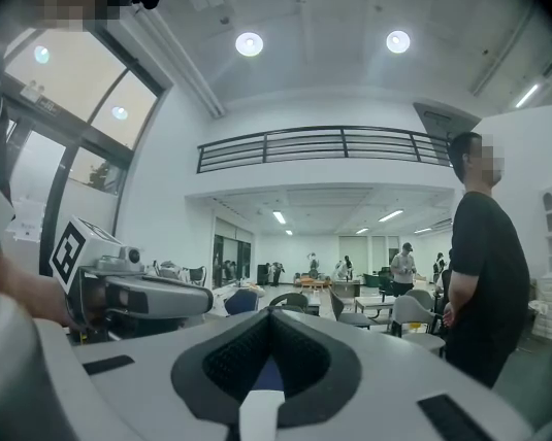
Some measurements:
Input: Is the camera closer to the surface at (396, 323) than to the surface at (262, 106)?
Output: yep
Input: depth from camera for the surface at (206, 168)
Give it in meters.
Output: about 3.40 m
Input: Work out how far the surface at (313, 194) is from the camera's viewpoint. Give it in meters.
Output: about 3.45 m
